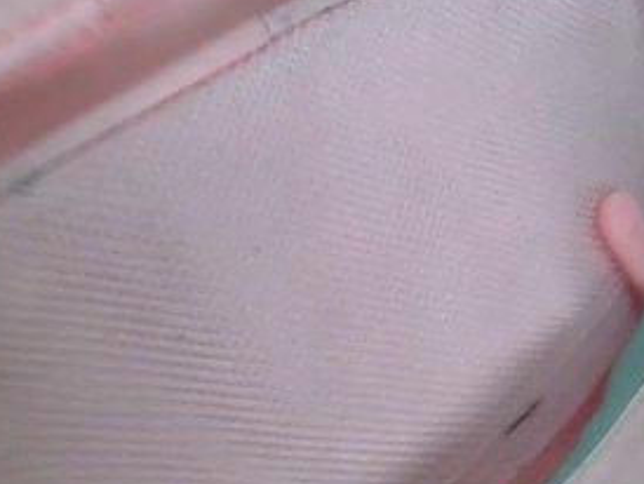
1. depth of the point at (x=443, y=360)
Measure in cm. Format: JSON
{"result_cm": 18.6}
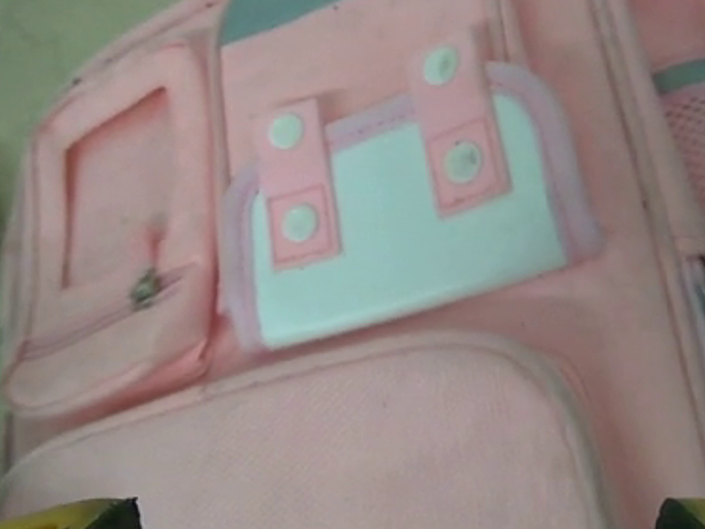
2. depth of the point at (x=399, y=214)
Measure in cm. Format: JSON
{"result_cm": 22.6}
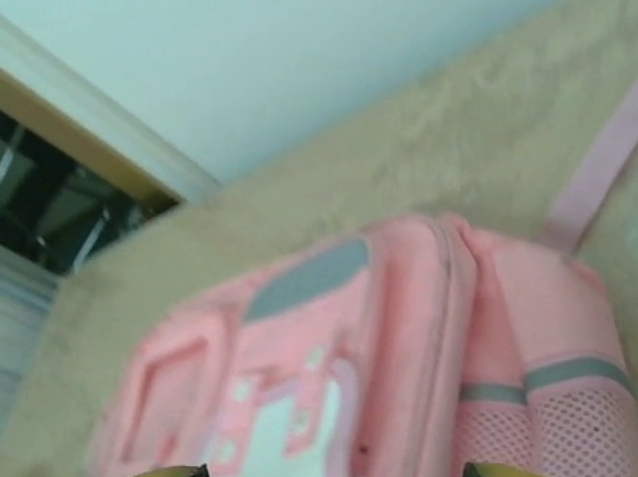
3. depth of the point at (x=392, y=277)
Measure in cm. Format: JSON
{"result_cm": 30.5}
